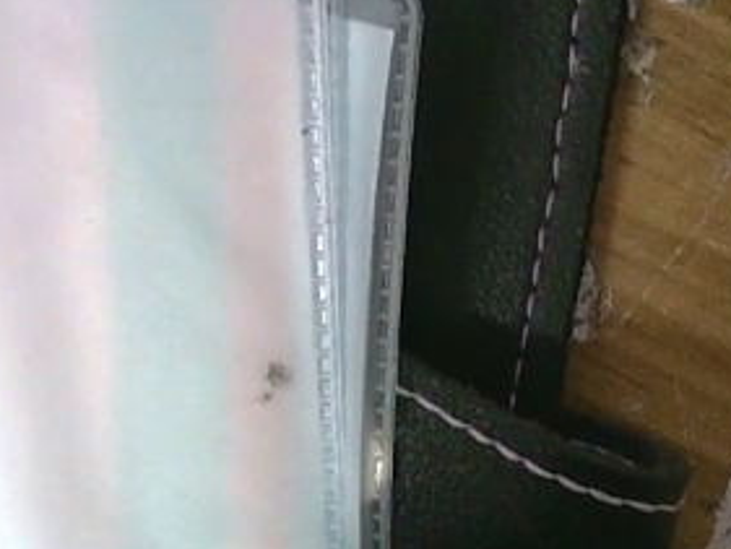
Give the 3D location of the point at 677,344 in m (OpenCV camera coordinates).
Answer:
(0.028, 0.006, 0.087)

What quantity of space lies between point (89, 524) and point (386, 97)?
49mm

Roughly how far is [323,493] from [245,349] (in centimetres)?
1.4

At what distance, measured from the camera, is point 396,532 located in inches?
3.35

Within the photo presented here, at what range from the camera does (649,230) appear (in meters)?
0.086

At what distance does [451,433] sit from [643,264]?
0.076ft

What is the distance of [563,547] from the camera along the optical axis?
0.078 meters

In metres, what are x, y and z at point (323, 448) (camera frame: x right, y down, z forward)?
(-0.003, 0.014, 0.086)

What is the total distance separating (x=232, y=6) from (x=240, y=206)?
0.015 metres

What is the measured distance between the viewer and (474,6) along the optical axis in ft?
0.271

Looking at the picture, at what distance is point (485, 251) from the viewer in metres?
0.086

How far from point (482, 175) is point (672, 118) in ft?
0.055

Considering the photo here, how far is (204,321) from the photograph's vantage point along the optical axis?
0.087 meters

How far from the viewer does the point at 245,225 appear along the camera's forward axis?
83 mm

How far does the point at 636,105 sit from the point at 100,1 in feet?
0.143

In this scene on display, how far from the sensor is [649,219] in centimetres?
8.6

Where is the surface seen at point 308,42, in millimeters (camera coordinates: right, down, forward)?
(-4, -17, 77)

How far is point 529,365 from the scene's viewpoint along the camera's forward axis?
8.7cm
